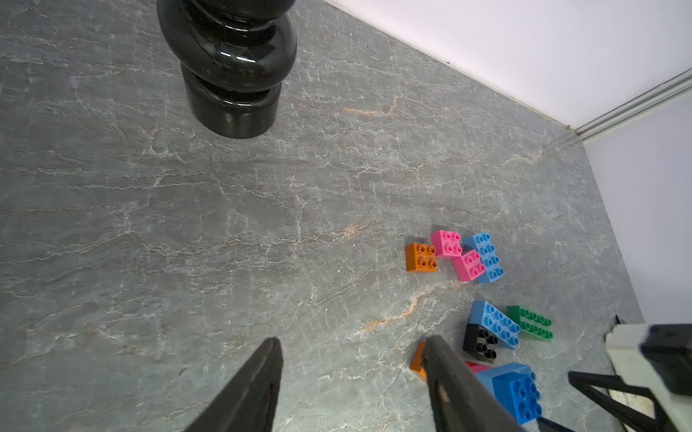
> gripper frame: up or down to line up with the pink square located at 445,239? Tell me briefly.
It's down.
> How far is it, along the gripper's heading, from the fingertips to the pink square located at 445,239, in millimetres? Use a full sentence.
For the fingertips to be even with the pink square located at 445,239, the arm must advance 212 mm.
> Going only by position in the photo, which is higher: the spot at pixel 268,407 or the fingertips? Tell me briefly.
In the photo, the fingertips appear higher than the spot at pixel 268,407.
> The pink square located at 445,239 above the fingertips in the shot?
Yes.
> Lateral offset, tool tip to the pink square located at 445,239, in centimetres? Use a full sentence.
Taken left-right from the claw, the pink square located at 445,239 is located 12.9 cm to the right.
